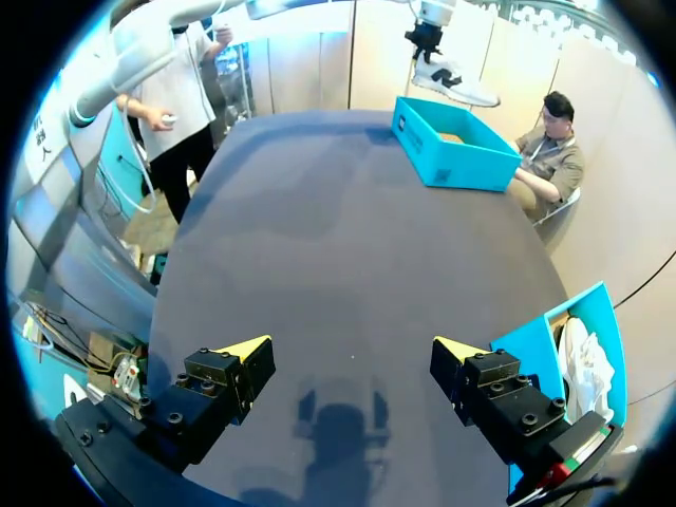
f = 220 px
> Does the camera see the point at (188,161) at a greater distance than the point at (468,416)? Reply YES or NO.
YES
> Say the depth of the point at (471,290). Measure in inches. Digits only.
15.1
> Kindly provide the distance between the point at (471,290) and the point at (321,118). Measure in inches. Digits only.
32.0
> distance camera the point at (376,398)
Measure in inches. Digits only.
11.0
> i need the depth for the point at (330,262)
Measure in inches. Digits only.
15.8
